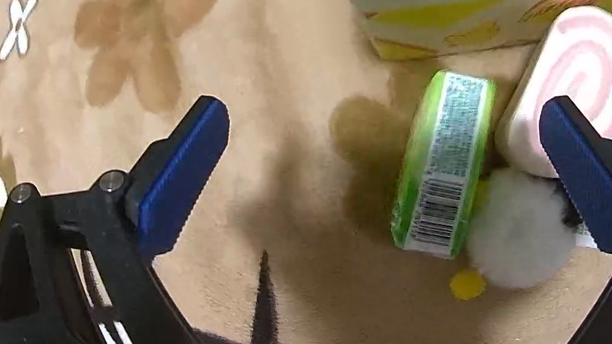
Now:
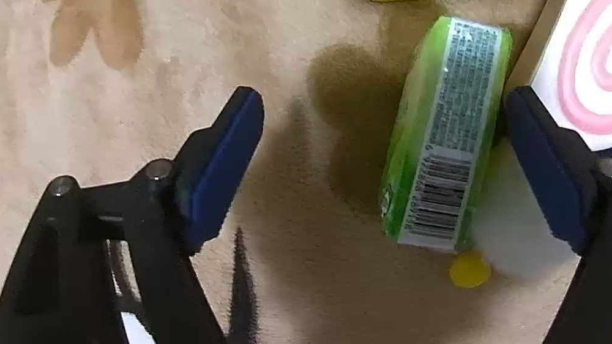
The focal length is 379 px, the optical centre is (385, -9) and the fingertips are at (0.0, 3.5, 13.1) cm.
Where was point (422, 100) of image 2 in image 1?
[423, 138]
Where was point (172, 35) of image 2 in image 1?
[208, 86]
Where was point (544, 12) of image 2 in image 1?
[529, 65]
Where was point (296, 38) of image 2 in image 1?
[319, 90]
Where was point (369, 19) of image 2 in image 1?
[381, 74]
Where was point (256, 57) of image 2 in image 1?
[284, 106]
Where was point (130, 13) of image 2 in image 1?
[168, 65]
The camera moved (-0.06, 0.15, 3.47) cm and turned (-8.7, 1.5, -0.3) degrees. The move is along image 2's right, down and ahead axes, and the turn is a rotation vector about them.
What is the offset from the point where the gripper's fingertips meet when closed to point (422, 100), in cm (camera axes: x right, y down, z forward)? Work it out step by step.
Match in image 1: (423, 138)
Lens distortion: too large to triangulate
Depth: about 11.3 cm
Right of the camera: about 1.1 cm
Down from the camera: about 3.4 cm
Offset = (right, down, depth) - fingertips = (1.1, 3.4, 11.3) - (0.0, 3.5, 13.1) = (1.1, -0.1, -1.8) cm
Would closing now pinch that exact spot? yes
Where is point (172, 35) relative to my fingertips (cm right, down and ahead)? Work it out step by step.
Match in image 1: (208, 86)
Lens distortion: too large to triangulate
Depth: about 18.2 cm
Right of the camera: about -11.6 cm
Down from the camera: about 2.4 cm
Offset = (right, down, depth) - fingertips = (-11.6, 2.4, 18.2) - (0.0, 3.5, 13.1) = (-11.6, -1.1, 5.1) cm
Would closing now pinch that exact spot? no
